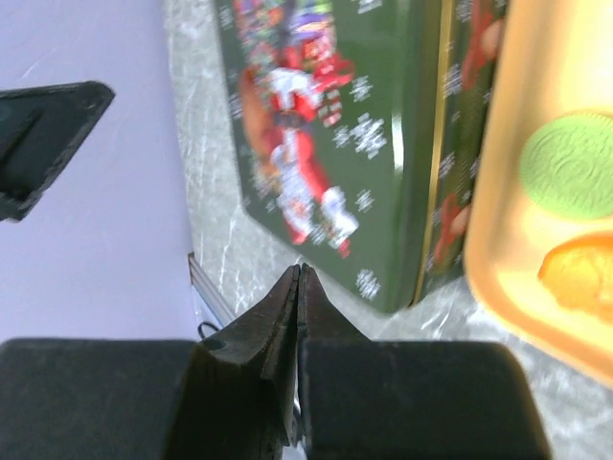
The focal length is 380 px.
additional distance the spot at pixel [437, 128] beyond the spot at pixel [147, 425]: 118 mm
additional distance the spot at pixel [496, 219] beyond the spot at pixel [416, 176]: 37 mm
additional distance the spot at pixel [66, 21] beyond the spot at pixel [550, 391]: 271 mm
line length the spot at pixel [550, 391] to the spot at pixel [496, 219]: 95 mm
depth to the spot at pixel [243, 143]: 265 mm
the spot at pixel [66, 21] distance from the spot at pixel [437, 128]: 526 mm
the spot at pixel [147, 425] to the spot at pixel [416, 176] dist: 140 mm
